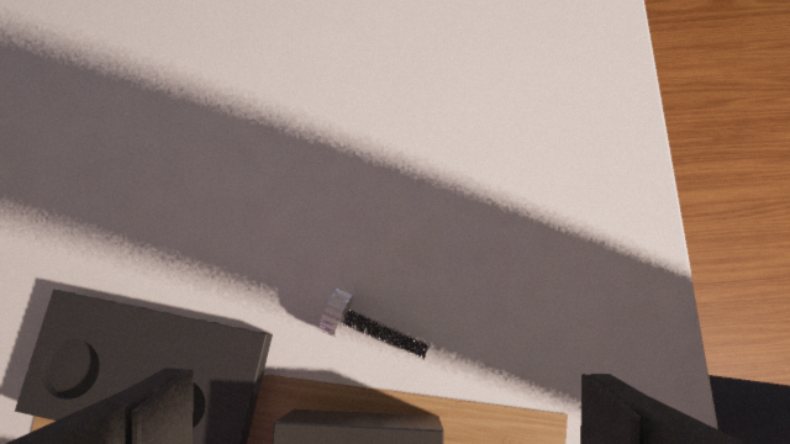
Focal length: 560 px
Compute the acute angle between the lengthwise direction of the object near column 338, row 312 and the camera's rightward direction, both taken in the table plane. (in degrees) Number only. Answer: 23
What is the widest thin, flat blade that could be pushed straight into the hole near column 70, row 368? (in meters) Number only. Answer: 0.030
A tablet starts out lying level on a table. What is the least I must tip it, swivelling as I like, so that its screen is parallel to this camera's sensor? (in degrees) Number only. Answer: 12
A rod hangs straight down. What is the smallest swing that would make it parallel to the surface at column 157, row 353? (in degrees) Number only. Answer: 90
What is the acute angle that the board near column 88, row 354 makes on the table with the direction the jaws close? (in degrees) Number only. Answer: 11
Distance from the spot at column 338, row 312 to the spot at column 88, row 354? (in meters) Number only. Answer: 0.136
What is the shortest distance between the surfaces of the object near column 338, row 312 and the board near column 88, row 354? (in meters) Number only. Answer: 0.027
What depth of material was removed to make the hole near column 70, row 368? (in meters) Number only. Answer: 0.007
